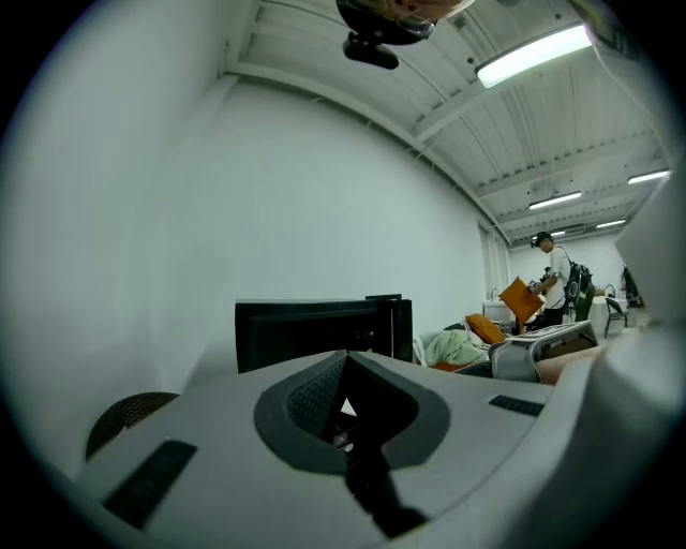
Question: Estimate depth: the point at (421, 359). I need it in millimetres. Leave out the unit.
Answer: 1077

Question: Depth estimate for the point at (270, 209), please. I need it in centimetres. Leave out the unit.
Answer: 80.6

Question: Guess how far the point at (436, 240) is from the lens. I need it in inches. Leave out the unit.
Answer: 62.6

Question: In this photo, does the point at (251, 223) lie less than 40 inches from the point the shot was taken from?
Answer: Yep.

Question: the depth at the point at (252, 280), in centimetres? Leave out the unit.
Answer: 73.4

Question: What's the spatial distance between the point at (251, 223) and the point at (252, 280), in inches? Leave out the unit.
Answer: 11.6

